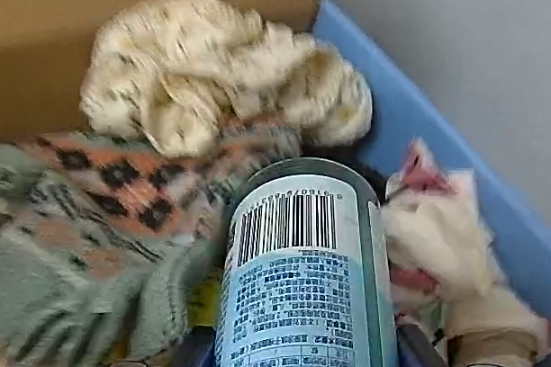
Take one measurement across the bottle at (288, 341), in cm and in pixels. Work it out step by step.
Physical span ~ 3.6 cm
Opposite edges: (213, 341), (396, 341)
Span in the image = 396 - 213 = 183 px
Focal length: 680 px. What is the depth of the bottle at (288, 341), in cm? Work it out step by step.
Depth = focal length * physical span / span in the image = 680 * 3.6 / 183 = 13.4 cm
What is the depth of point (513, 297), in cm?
21.4
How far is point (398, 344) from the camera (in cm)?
13.4
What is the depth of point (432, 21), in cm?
56.0
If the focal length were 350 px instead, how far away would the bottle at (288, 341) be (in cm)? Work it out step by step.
Depth = focal length * physical span / span in the image = 350 * 3.6 / 183 = 6.9 cm
